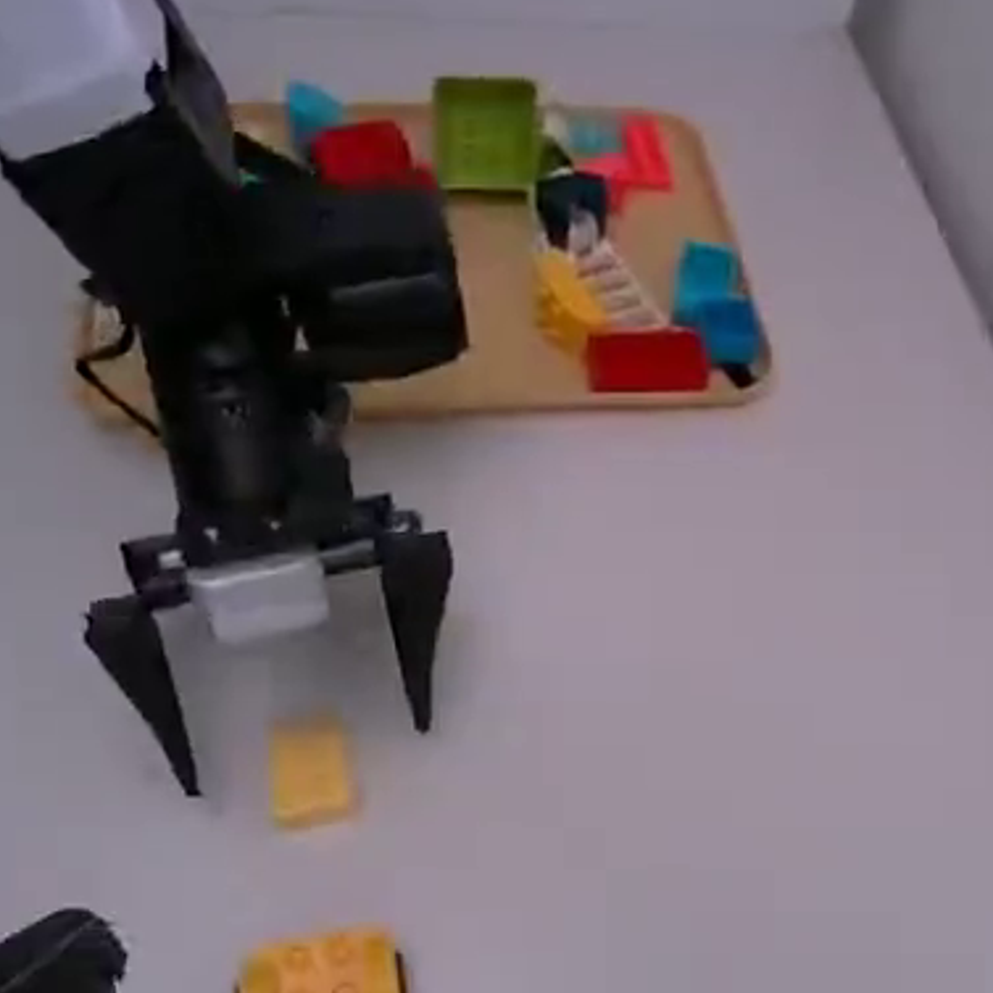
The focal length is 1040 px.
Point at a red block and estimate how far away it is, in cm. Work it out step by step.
Pixel: (646, 362)
Endpoints: (585, 365), (704, 358)
Apparent size = √((704 - 585)² + (365 - 358)²) = 119 px
Real size ≈ 6.6 cm
Distance = focal length × real size / apparent size = 1040 × 6.6 / 119 = 57.7 cm
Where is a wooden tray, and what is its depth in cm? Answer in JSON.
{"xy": [525, 385], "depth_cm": 57.1}
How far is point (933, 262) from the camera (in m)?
0.68
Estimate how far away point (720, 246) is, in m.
0.63
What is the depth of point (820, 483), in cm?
56.5
